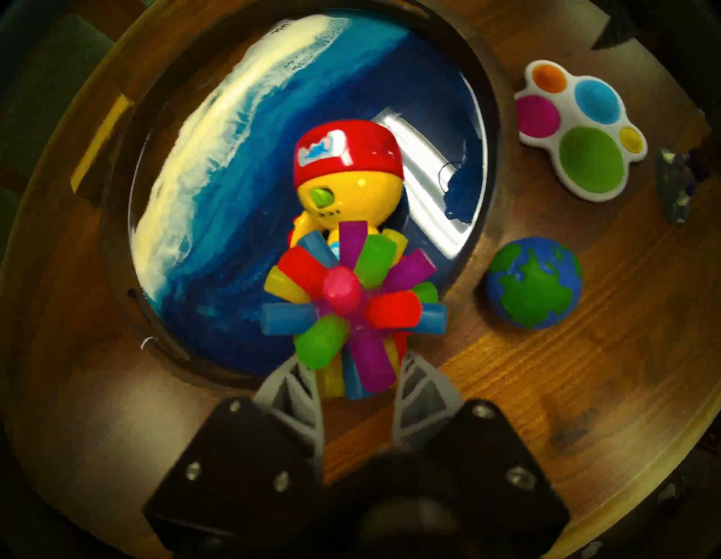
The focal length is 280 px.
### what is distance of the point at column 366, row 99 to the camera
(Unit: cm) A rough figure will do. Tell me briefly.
That's 24 cm.

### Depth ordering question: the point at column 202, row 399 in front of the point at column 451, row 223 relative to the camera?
no

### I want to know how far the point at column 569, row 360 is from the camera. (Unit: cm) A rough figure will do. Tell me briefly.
20 cm.

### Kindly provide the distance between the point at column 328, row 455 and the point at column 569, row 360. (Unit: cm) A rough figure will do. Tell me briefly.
My estimate is 23 cm.

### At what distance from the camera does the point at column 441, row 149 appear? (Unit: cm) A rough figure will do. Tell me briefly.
Roughly 22 cm from the viewpoint.

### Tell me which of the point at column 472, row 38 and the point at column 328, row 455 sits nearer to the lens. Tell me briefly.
The point at column 472, row 38, by the look of it.

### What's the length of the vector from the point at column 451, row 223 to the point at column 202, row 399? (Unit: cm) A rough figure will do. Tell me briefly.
Close to 31 cm.

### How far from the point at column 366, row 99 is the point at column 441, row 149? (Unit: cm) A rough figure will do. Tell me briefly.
Roughly 9 cm.

